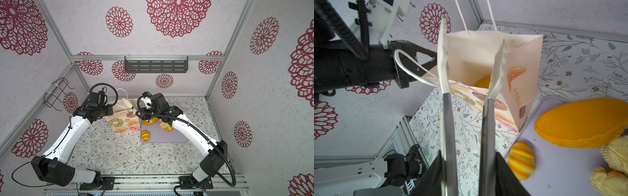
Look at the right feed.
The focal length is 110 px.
Input: Should the TCP slide left or right to align with the large orange loaf at x=579, y=122? Reply in plain English.
Output: The answer is right.
Input: If the end effector travels 10 inches straight along where it's pointed, does it stop short of the large orange loaf at x=579, y=122?
Output: No.
